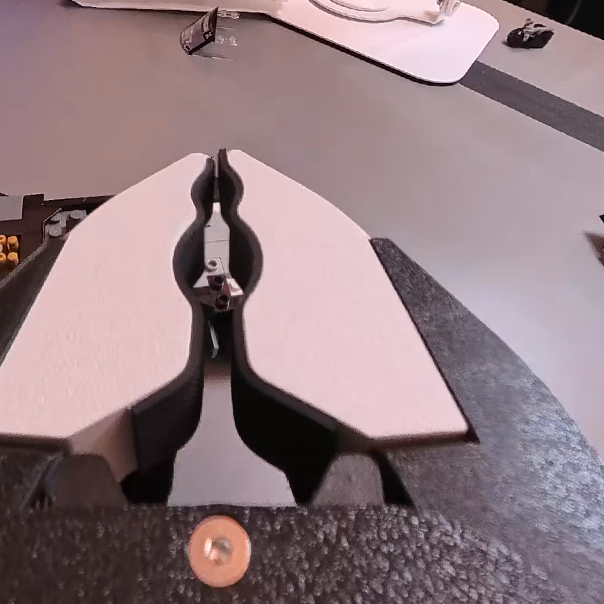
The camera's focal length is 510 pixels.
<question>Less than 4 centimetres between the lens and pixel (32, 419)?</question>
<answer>No</answer>
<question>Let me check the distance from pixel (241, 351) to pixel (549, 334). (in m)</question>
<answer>0.207</answer>
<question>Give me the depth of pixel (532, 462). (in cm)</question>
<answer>7.2</answer>
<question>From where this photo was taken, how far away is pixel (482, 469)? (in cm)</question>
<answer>7.0</answer>
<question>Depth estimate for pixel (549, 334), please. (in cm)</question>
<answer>25.1</answer>
